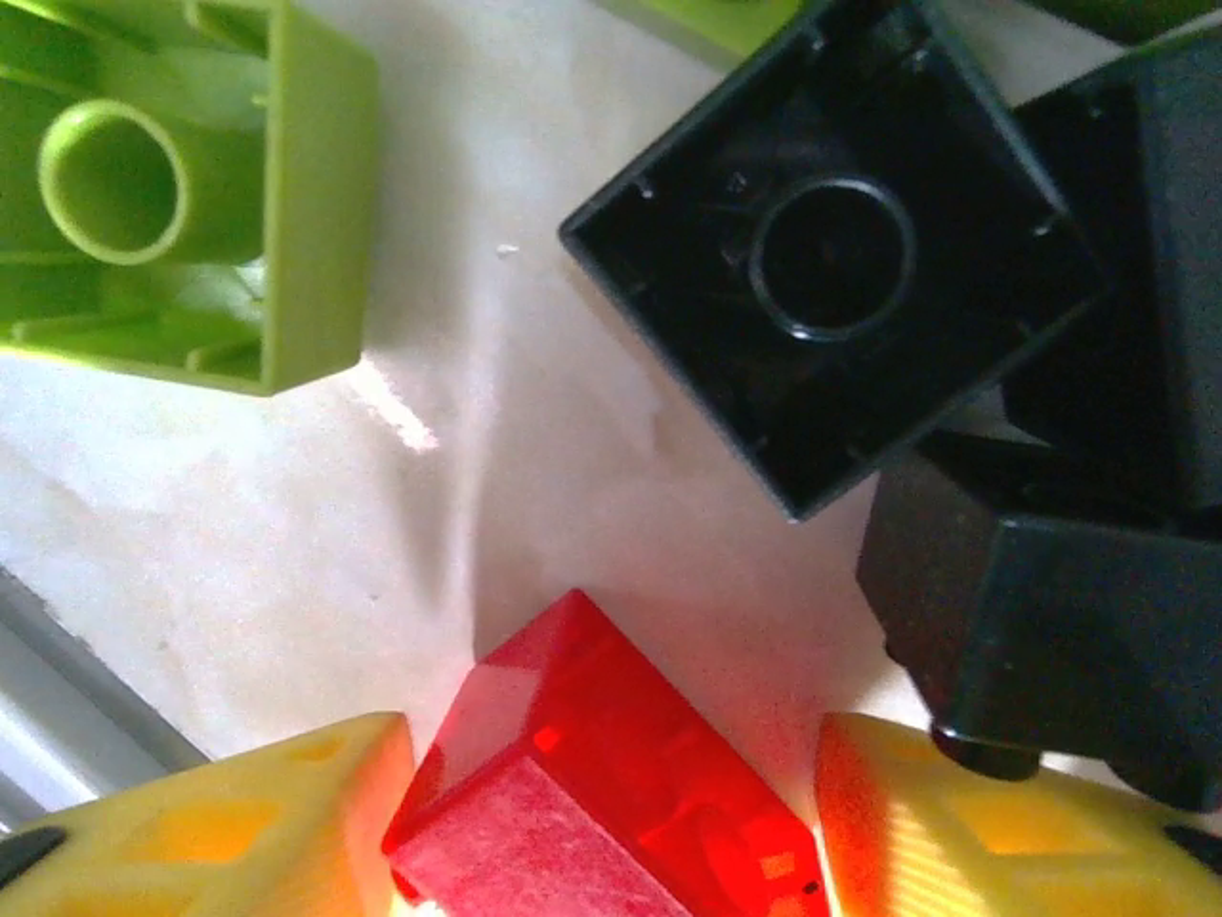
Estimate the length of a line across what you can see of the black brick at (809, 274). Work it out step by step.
True size ≈ 3.0 cm
Endpoints: (684, 379), (1007, 109)
Size in pixels = √((1007 − 684)² + (379 − 109)²) = 421 px
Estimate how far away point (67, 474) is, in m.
0.094
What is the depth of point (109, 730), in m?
0.105
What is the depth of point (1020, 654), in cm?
5.6
